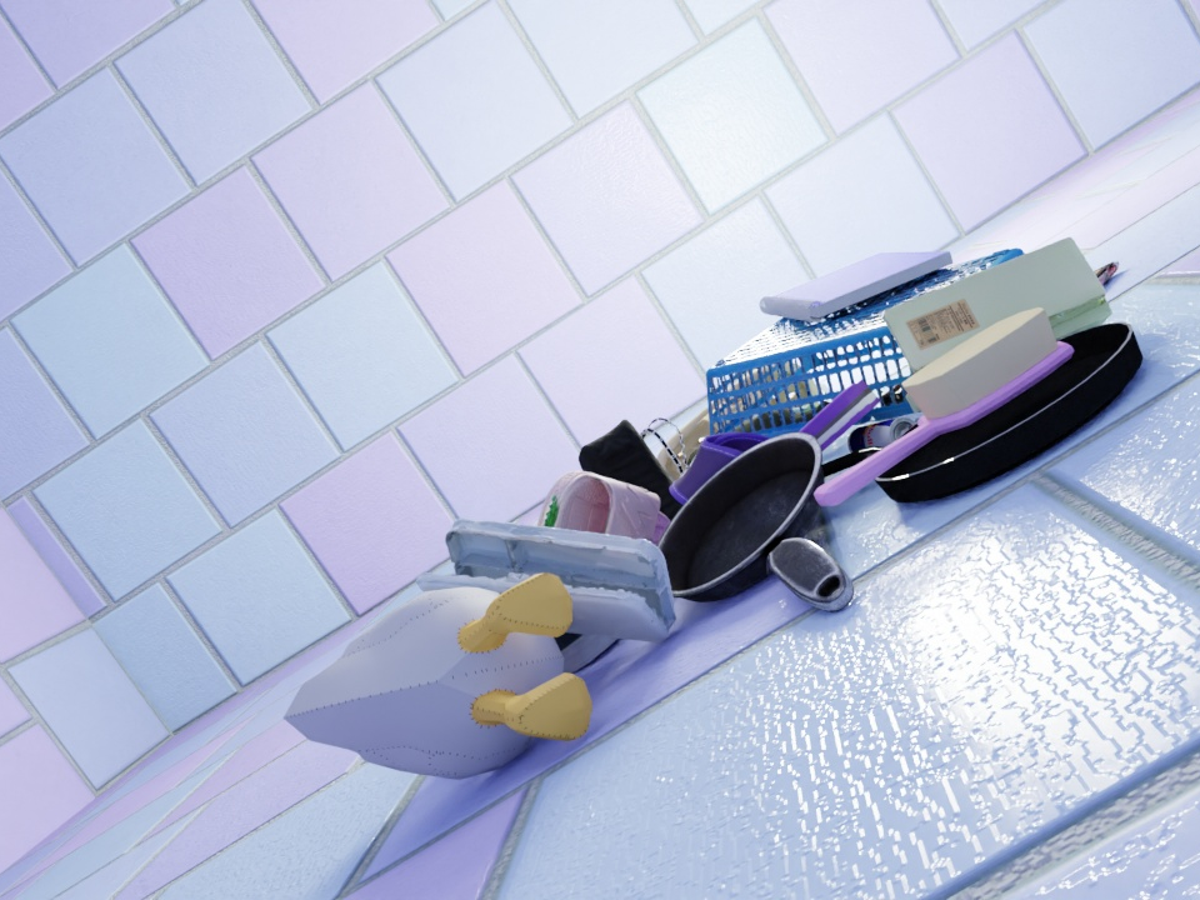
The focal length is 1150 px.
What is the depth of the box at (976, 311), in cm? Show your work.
Edge pixels: (900, 350), (1094, 275)
Real size parallel to the image plane ≈ 18.5 cm
Apparent size = √((1094 − 900)² + (350 − 275)²) = 208 px
Depth = focal length × real size ÷ apparent size = 1150 × 18.5 ÷ 208 = 102.3 cm
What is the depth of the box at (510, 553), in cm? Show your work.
Edge pixels: (419, 578), (674, 611)
Real size parallel to the image plane ≈ 21.4 cm
Apparent size = √((674 − 419)² + (611 − 578)²) = 257 px
Depth = focal length × real size ÷ apparent size = 1150 × 21.4 ÷ 257 = 95.8 cm
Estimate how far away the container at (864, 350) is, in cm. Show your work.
Edge pixels: (712, 431), (1020, 250)
Real size parallel to the image plane ≈ 38.6 cm
Apparent size = √((1020 − 712)² + (431 − 250)²) = 357 px
Depth = focal length × real size ÷ apparent size = 1150 × 38.6 ÷ 357 = 124.3 cm
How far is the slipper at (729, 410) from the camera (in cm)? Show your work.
Edge pixels: (646, 441), (814, 371)
Real size parallel to the image plane ≈ 24.1 cm
Apparent size = √((814 − 646)² + (441 − 371)²) = 182 px
Depth = focal length × real size ÷ apparent size = 1150 × 24.1 ÷ 182 = 152.3 cm
